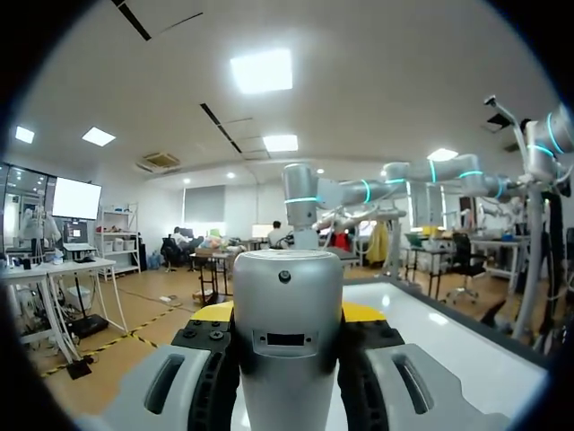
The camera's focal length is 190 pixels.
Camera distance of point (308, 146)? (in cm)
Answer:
356.6
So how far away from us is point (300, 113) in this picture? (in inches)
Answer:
94.4
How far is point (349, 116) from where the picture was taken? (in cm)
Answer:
241.8
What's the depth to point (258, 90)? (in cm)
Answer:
175.8
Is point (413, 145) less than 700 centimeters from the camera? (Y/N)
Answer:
Y
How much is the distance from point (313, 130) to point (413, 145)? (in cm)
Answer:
215.2
